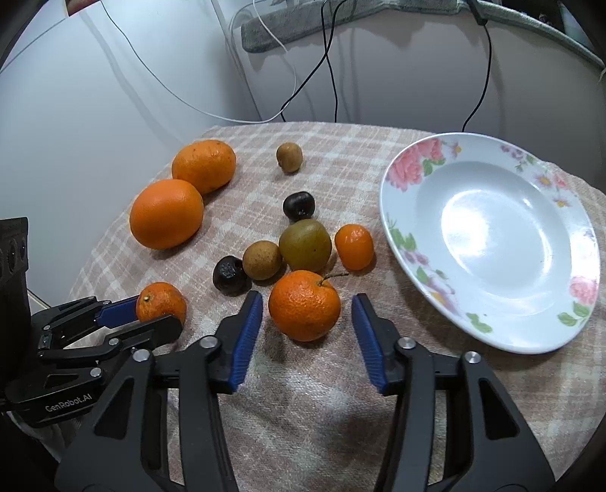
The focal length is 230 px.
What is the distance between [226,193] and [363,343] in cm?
20.5

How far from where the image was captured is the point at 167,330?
0.12 meters

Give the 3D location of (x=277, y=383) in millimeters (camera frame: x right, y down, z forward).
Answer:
(-15, 77, 107)

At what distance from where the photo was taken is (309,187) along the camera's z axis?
20.7cm

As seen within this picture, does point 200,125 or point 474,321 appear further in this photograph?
point 200,125

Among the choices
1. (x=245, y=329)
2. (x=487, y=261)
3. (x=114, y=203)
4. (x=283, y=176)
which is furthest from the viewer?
(x=114, y=203)

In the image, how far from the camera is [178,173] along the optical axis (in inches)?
8.11

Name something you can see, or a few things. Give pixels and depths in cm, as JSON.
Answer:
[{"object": "stemmed tangerine", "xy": [304, 305], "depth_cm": 10.4}]

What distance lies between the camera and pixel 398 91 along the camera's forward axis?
32.7cm

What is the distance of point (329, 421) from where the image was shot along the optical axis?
8.8cm

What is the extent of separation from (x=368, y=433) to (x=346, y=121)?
49.5cm

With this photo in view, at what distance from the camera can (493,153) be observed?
0.14 m

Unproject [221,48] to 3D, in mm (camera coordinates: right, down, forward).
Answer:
(-185, -420, 359)

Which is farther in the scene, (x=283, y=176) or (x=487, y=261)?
(x=283, y=176)

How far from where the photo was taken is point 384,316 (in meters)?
0.12

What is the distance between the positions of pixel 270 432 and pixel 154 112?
18.39 inches

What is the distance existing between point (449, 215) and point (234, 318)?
0.15 m

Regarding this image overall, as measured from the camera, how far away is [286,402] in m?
0.10
